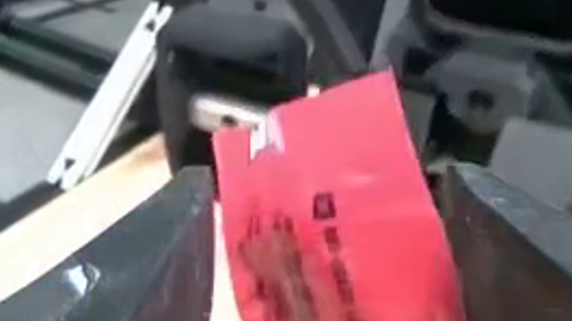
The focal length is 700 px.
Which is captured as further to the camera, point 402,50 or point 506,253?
point 402,50

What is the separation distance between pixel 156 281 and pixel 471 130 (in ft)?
0.412

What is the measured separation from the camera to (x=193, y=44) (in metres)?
0.194

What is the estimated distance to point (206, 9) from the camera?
0.201 m

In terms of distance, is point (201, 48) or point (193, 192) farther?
point (201, 48)

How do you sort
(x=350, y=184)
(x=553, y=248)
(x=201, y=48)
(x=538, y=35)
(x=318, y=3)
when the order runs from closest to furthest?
(x=553, y=248), (x=350, y=184), (x=538, y=35), (x=201, y=48), (x=318, y=3)

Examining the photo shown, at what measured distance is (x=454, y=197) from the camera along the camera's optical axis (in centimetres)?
10.6

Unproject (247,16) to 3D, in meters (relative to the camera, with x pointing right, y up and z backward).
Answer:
(-0.011, 0.042, -0.200)

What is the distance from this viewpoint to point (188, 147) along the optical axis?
214mm

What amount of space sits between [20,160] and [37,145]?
2.0 cm

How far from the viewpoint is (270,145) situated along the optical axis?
0.370ft

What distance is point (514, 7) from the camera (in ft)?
0.560

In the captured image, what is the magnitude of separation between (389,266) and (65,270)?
49mm

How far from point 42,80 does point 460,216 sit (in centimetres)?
58.1

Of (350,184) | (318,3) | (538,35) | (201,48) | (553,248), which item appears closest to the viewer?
(553,248)

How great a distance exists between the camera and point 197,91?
8.21 inches

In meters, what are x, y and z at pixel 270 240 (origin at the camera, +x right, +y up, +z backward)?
(-0.002, -0.012, -0.110)

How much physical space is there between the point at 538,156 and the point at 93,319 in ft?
0.365

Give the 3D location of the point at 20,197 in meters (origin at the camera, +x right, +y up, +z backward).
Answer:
(-0.177, -0.024, -0.473)

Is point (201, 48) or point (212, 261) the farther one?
point (201, 48)

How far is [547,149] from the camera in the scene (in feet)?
0.486

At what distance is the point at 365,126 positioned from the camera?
108mm

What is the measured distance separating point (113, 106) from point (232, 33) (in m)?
0.338
